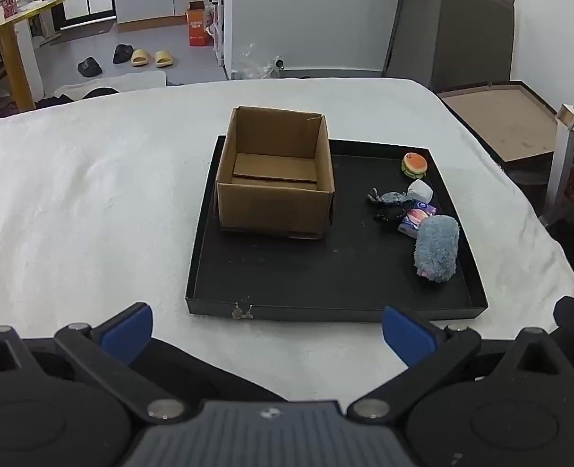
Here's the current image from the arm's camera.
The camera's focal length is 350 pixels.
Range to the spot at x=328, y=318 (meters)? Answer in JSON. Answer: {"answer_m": 0.408}
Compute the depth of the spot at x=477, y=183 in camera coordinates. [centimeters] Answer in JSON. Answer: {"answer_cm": 61.4}
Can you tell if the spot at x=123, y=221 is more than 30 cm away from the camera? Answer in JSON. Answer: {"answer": true}
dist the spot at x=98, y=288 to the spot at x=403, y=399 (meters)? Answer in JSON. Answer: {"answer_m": 0.443}
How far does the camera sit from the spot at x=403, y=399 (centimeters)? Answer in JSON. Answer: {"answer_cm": 6.4}
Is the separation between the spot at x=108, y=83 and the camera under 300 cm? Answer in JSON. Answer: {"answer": true}
